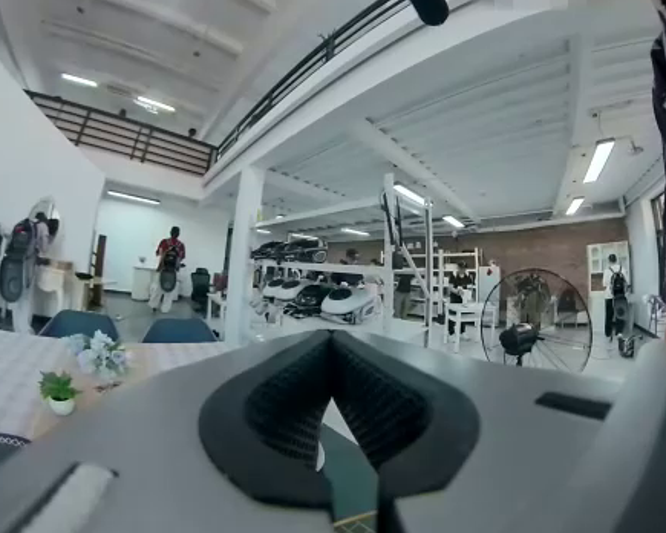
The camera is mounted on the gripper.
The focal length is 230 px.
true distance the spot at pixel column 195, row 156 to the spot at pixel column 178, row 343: 497.8 centimetres.
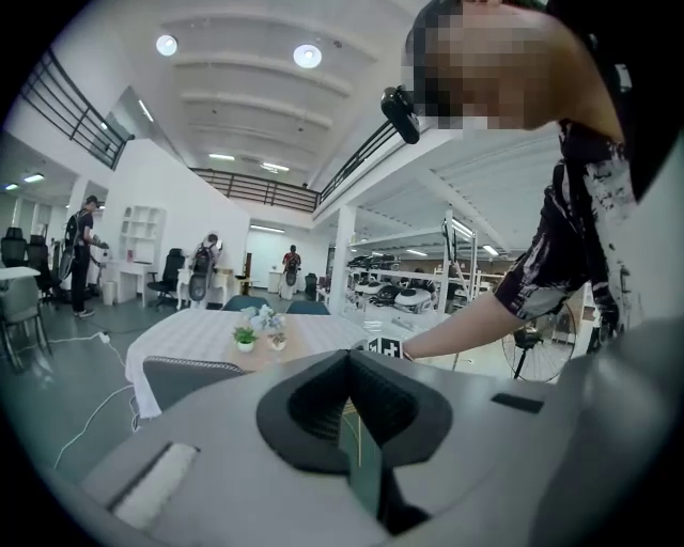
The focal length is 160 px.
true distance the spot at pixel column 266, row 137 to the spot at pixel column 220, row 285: 599.1 centimetres.
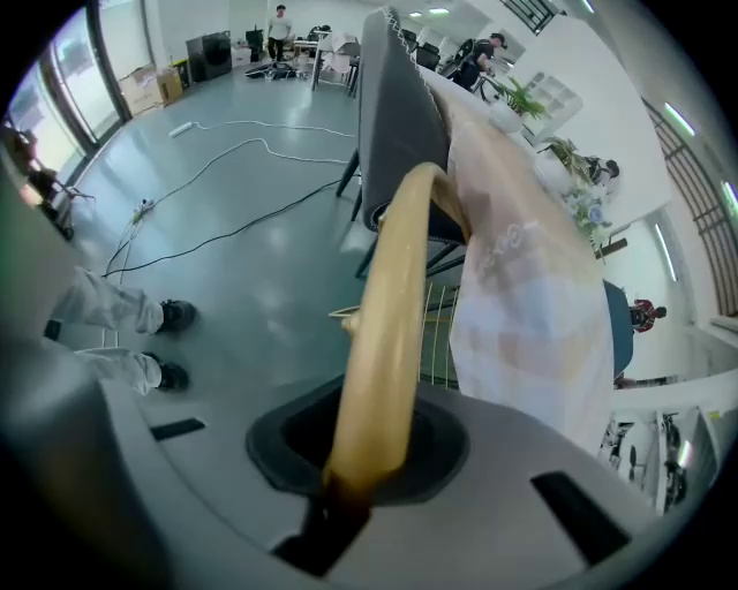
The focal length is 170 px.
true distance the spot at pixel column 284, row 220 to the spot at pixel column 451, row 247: 80.2 centimetres.
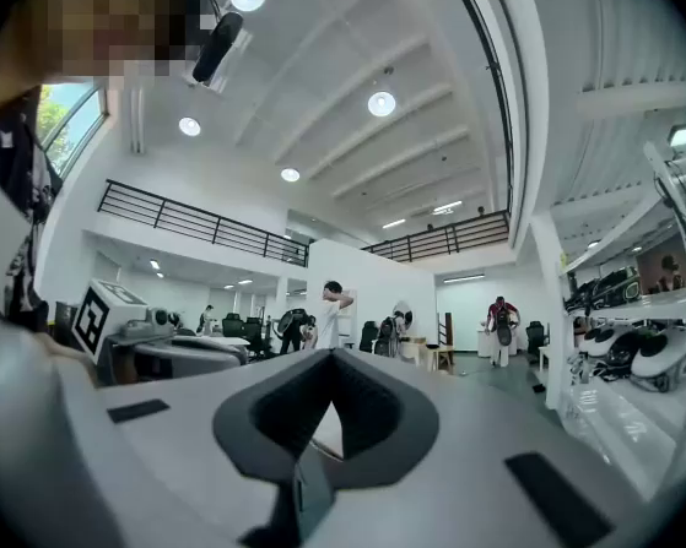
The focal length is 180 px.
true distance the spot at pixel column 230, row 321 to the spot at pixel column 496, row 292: 719.9 centimetres.
